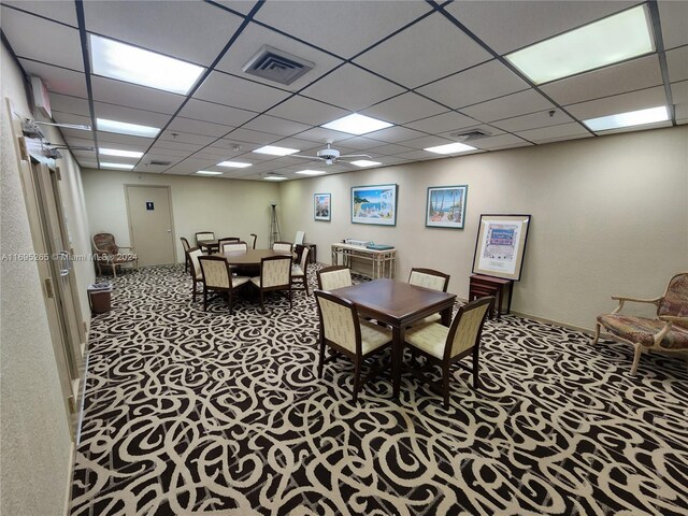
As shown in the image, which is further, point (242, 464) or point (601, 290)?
point (601, 290)

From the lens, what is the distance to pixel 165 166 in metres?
6.04

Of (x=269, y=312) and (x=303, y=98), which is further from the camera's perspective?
(x=269, y=312)

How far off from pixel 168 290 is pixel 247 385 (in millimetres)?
3817

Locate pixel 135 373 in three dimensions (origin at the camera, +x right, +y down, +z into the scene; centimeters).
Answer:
(-205, 114, 272)

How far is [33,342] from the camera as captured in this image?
1.28 metres

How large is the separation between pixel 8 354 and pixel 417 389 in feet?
8.52

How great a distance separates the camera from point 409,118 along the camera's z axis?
9.40 ft

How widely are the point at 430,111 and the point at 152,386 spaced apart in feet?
12.0

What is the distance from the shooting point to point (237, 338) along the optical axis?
11.4 ft

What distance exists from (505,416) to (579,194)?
10.3 ft

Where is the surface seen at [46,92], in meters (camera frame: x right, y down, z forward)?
(-2.40, -1.33, 2.23)

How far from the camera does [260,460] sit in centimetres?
182

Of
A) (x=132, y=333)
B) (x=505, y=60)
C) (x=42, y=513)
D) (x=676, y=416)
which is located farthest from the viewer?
(x=132, y=333)

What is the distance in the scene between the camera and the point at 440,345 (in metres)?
2.40

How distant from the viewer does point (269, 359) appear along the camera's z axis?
2998mm

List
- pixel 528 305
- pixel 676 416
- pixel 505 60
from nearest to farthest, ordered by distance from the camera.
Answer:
pixel 505 60 < pixel 676 416 < pixel 528 305

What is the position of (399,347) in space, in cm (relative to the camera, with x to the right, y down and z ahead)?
(48, 77, 238)

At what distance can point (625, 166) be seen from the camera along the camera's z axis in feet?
10.9

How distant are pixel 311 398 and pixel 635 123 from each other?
4332mm

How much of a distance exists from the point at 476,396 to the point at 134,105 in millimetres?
4074

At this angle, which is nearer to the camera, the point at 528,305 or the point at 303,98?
the point at 303,98

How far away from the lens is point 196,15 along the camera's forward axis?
1.37 meters
